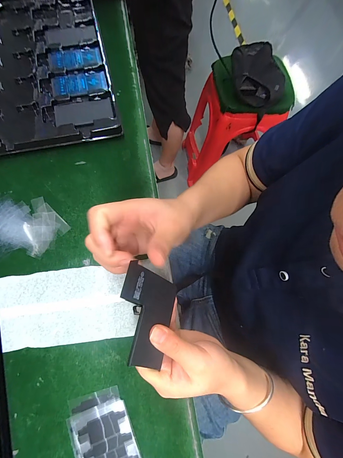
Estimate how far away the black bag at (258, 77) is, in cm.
76.1
